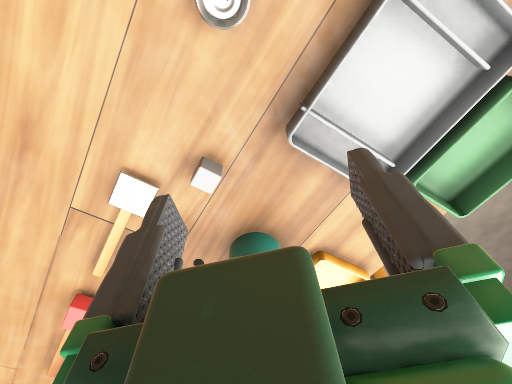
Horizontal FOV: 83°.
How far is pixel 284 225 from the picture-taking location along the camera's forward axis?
37.2cm

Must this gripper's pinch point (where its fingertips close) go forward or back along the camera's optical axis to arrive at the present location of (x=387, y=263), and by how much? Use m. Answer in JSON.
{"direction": "back", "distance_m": 0.046}

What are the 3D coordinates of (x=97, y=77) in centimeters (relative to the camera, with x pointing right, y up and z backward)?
(-14.7, 10.6, -26.8)

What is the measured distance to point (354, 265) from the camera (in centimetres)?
41.0

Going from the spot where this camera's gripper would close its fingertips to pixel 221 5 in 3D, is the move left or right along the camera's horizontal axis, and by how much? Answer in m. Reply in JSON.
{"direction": "left", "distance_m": 0.031}

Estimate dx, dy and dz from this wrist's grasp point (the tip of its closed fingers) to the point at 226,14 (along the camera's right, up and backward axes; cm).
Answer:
(-2.7, 14.6, -7.8)

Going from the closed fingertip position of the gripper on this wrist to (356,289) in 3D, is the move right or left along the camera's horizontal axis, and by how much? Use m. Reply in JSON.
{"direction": "right", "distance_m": 0.021}

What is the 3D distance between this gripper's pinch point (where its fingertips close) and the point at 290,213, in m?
0.209

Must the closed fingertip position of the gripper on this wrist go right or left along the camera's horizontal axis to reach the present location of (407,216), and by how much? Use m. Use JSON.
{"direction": "right", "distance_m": 0.048}

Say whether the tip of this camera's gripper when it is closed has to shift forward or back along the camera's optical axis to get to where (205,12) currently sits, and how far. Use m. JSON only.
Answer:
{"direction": "forward", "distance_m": 0.073}

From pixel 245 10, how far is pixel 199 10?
36 mm

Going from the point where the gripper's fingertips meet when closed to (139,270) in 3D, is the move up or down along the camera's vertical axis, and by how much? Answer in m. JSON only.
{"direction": "down", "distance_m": 0.029}

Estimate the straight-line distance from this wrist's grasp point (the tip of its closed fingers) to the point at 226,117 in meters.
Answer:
0.158

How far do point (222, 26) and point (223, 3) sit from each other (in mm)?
18

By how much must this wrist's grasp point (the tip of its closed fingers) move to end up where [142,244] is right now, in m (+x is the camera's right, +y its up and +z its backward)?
(-0.051, -0.021, 0.035)

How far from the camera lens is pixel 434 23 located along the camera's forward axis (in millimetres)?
228

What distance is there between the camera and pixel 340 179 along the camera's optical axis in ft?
1.104

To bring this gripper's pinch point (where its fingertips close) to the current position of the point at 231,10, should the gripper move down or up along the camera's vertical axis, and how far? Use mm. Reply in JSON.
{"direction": "up", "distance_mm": 149}

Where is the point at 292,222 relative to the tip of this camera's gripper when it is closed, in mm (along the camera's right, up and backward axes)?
(44, -38, -212)
